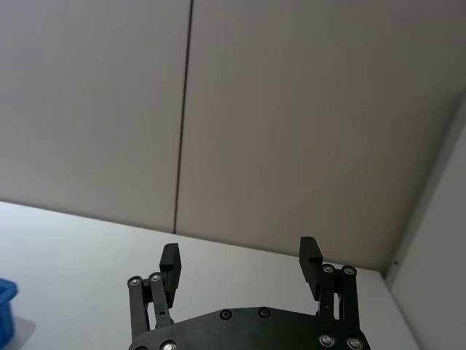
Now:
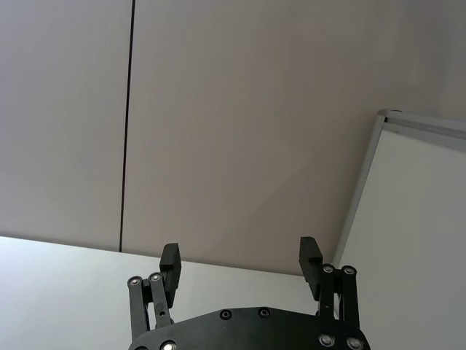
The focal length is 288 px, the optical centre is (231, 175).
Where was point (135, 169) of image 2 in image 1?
[190, 152]
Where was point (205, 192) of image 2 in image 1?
[261, 176]
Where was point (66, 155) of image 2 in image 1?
[122, 138]
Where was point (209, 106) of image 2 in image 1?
[267, 84]
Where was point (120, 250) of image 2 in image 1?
[174, 232]
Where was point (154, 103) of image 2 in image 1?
[210, 83]
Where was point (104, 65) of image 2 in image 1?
[159, 44]
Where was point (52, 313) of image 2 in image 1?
[116, 292]
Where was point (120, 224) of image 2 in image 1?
[174, 207]
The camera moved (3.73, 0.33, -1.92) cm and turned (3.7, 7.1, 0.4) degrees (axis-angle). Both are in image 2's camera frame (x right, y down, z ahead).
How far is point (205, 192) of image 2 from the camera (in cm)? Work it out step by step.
In image 1: (261, 176)
Lens distortion: small
Corrected for the turn = (261, 176) rotated by (-3.7, -7.1, -0.4) degrees = (225, 195)
Disparity in x = 225 - 205 = 20 px
Pixels from centre = 225 - 231 = -6 px
Depth = (focal length * move right - pixels from centre * move ahead) / disparity = (288 * 3.73 - (-6) * (-1.92)) / 20 = (1074.24 - 11.52) / 20 = 1062.72 / 20 = 53.1 cm
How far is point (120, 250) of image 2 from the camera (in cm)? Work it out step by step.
In image 1: (174, 232)
Lens distortion: small
Corrected for the turn = (174, 232) rotated by (-3.7, -7.1, -0.4) degrees = (135, 254)
Disparity in x = 135 - 120 = 15 px
Pixels from centre = 135 - 231 = -96 px
Depth = (focal length * move right - pixels from centre * move ahead) / disparity = (288 * 3.73 - (-96) * (-1.92)) / 15 = (1074.24 - 184.32) / 15 = 889.92 / 15 = 59.3 cm
